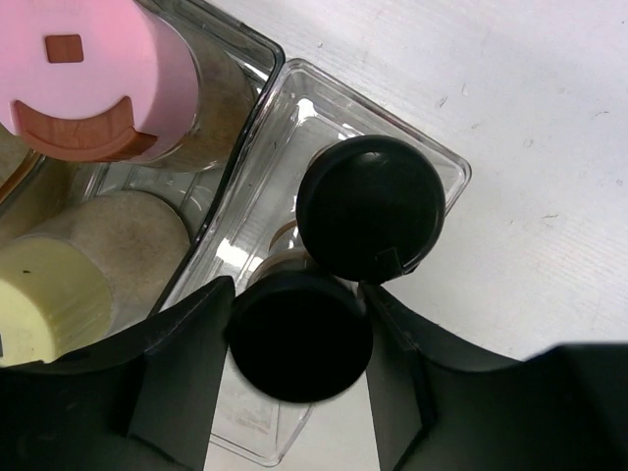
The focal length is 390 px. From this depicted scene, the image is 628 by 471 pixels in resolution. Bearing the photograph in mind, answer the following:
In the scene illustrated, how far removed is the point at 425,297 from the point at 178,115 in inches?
6.57

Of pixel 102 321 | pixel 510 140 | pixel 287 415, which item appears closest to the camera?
pixel 102 321

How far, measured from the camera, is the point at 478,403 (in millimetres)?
48

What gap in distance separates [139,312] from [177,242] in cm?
4.6

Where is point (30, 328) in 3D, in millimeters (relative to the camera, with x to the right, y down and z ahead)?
(-81, 25, 110)

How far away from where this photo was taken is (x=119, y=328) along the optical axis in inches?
5.92

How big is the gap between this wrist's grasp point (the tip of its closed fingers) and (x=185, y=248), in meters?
0.079

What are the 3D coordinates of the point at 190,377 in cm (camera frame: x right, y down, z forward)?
(-3.1, 3.6, 10.1)

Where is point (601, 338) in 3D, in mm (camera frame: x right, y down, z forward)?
(172, 57, 224)

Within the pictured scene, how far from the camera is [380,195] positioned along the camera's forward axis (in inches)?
3.86

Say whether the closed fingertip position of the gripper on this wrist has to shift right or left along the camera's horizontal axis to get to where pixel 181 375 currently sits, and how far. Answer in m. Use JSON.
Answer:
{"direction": "left", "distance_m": 0.026}

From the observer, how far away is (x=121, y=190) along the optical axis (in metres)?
0.204

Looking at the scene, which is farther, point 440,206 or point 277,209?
point 277,209

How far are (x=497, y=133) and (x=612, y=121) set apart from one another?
59mm

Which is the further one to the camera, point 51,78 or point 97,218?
point 97,218

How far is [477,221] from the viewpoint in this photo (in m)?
0.210

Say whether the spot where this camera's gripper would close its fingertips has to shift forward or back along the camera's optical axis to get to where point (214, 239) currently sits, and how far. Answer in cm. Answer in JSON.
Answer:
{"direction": "forward", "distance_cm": 6.3}

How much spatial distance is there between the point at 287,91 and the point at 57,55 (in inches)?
4.71

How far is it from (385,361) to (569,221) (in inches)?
6.85

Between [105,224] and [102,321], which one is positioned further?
[105,224]

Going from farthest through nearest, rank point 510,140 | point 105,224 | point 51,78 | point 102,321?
point 510,140 → point 105,224 → point 102,321 → point 51,78

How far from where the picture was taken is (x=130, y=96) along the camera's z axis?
0.095 metres

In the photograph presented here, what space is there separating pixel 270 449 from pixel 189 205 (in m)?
0.165

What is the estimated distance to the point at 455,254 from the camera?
0.706ft

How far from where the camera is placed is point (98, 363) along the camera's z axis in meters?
0.068

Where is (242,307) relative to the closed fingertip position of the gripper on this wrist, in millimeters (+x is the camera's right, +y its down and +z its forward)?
(-14, 2, -39)

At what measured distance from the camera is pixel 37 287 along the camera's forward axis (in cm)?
11.4
